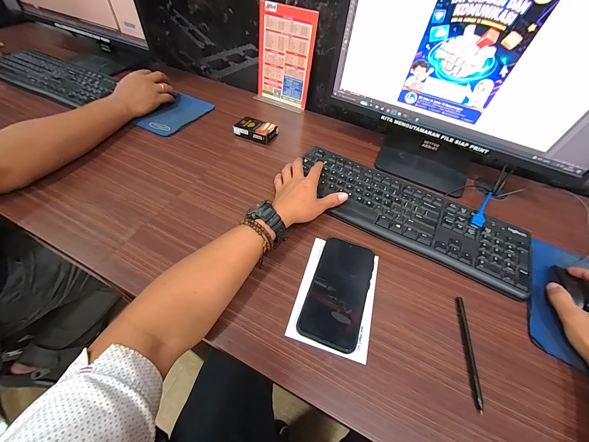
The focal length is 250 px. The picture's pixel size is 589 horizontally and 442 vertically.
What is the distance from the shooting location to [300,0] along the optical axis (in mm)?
552

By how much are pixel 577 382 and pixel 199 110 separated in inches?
33.31

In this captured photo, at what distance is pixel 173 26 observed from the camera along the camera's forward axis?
74.3 cm

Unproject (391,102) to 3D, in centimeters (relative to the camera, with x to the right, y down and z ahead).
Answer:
(19.8, -24.2, 50.7)

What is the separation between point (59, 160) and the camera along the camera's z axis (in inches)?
18.56

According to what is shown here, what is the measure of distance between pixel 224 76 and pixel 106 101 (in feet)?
1.18

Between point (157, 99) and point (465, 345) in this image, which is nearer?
point (465, 345)

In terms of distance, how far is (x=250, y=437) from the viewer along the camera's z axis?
0.51 meters

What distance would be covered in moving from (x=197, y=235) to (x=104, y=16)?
2.420 feet

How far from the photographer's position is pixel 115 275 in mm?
365

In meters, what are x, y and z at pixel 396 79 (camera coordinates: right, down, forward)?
(0.197, -0.272, 0.479)

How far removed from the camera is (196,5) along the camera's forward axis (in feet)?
2.19

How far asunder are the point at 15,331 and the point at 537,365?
1071 mm

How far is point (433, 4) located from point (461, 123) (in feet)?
0.66

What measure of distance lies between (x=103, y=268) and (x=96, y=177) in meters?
0.21

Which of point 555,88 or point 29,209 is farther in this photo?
point 29,209

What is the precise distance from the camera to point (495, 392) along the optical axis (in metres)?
0.30

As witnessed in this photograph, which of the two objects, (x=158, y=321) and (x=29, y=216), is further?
(x=29, y=216)

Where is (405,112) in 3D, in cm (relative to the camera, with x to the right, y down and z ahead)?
(22.7, -22.2, 50.7)

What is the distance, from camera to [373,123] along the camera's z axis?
2.207 feet

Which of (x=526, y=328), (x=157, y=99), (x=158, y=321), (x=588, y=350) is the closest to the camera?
(x=158, y=321)

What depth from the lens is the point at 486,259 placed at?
39.9 cm

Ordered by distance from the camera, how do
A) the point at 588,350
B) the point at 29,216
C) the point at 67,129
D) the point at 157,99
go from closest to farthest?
1. the point at 588,350
2. the point at 29,216
3. the point at 67,129
4. the point at 157,99
